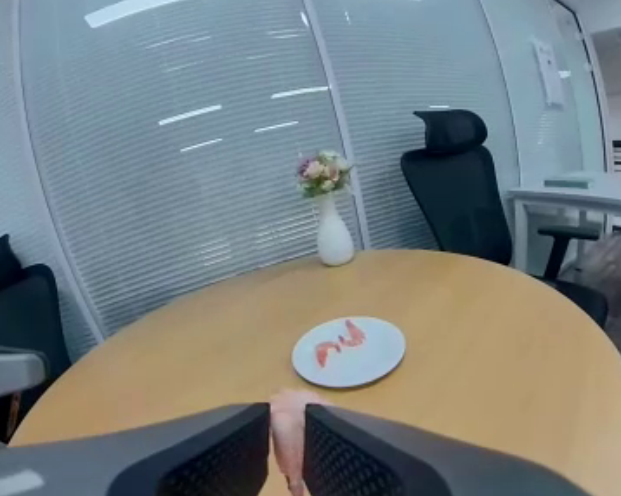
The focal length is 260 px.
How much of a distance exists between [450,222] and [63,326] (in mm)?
1496

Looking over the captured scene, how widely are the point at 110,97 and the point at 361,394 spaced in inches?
43.44

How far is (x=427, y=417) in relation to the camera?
213 millimetres

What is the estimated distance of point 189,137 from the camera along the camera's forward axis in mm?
811

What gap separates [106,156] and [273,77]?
644mm

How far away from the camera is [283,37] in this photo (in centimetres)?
84.0

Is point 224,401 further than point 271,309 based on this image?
No

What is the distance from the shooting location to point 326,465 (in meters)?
0.071

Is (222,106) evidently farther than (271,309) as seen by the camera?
Yes

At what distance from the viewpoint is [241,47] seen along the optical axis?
2.646 feet

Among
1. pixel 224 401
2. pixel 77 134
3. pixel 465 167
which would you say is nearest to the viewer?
pixel 224 401

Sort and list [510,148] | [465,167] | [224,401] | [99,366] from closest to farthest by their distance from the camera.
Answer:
[224,401]
[99,366]
[465,167]
[510,148]

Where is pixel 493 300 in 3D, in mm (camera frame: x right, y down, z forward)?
(296, 78, 374)

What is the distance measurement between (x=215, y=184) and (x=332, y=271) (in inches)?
19.83

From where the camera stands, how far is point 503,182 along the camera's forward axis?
4.150 feet

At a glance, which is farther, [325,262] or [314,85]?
[314,85]

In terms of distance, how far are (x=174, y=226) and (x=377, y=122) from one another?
86.0 cm

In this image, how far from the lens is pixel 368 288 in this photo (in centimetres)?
53.1

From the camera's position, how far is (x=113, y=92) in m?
0.701

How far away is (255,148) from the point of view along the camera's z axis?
882 mm

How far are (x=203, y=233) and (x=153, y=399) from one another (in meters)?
0.648

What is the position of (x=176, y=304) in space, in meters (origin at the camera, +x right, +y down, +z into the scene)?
(-0.401, 0.164, 0.706)

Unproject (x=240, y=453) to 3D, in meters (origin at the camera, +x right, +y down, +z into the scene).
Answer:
(-0.022, 0.067, 0.068)
